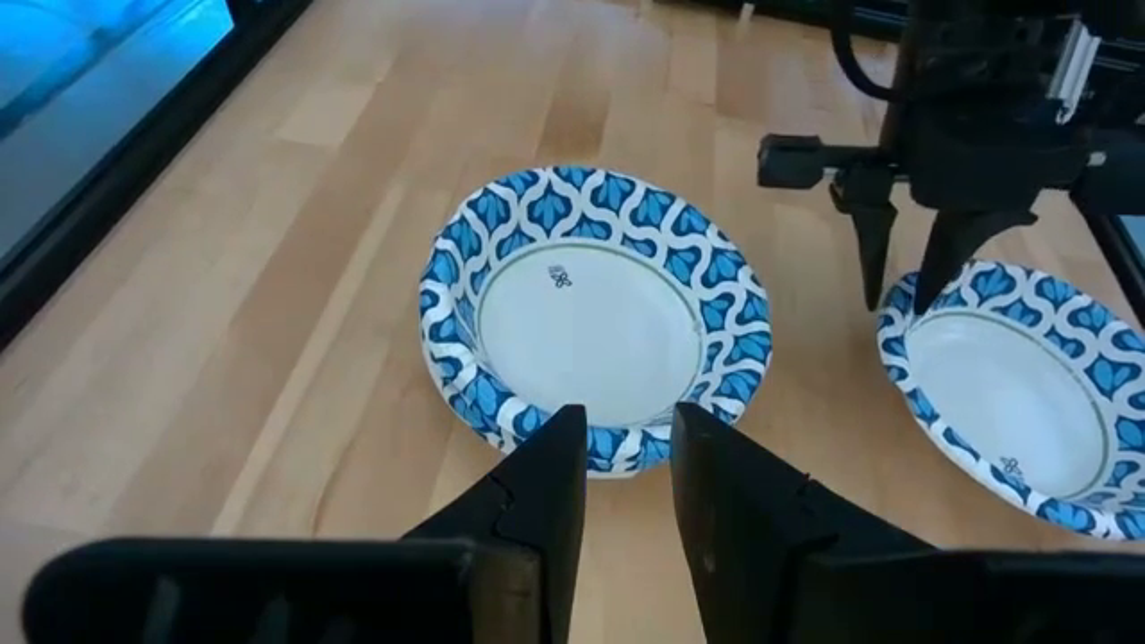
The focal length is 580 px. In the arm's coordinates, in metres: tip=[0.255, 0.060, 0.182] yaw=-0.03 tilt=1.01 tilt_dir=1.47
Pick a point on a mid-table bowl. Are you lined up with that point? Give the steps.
Mid-table bowl: pixel (594, 322)
Where the gripper would land if it went straight down: (550, 629)
Error right in the picture ≈ 0.020 m
Error up in the picture ≈ 0.165 m
Picture right, in the arm's axes = (cos(yaw), sin(yaw)) = (cos(-0.03), sin(-0.03)) = (1.000, -0.030)
Picture up, in the arm's axes = (-sin(yaw), cos(yaw)) = (0.030, 1.000)
Move = error right * picture right + error up * picture up = 0.020 * (1.000, -0.030) + 0.165 * (0.030, 1.000) = (0.025, 0.164) m
Target = tip + move = (0.255, 0.060) + (0.025, 0.164) = (0.280, 0.224) m
Length of the move = sqrt(0.025^2 + 0.164^2) = 0.166 m
Lined up (within 0.02 m)? 0.166 >= 0.02, so no
